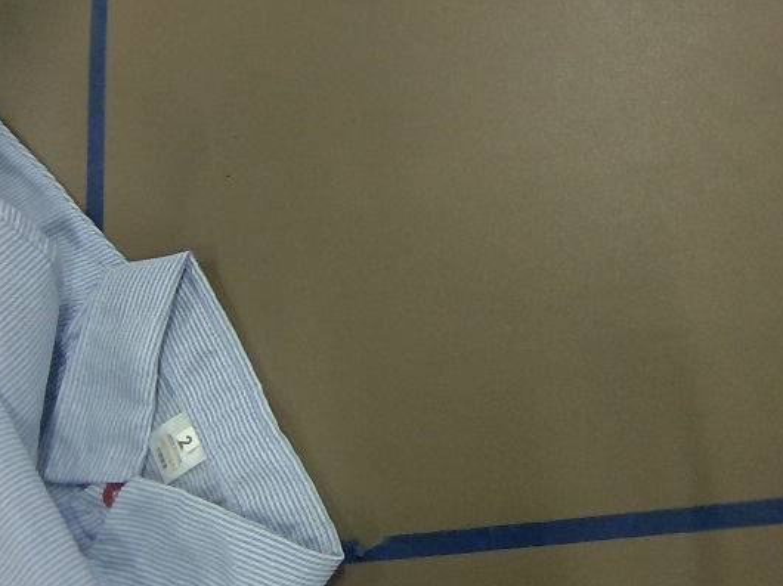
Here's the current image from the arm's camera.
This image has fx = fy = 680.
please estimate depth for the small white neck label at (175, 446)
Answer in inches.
approx. 12.5 in

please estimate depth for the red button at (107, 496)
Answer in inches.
approx. 12.4 in

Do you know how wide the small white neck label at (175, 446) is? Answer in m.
approx. 0.024 m

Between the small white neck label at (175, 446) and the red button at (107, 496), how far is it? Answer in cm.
approx. 3.8 cm

